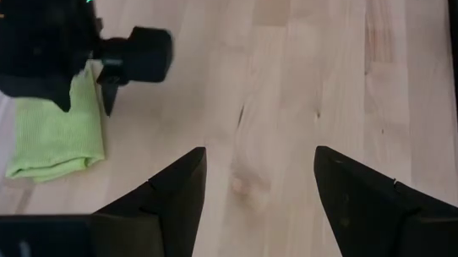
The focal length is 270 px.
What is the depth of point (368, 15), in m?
0.341
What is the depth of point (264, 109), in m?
0.322
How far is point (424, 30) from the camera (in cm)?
32.6
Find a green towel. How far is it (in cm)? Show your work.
Location: (59, 145)
Edges: (16, 133), (98, 116)
Size in the image = sqrt((98 - 16)^2 + (133 - 116)^2) = 84 px
Physical size: about 10.6 cm
Distance = focal length * physical size / size in the image = 270 * 10.6 / 84 = 34.1 cm
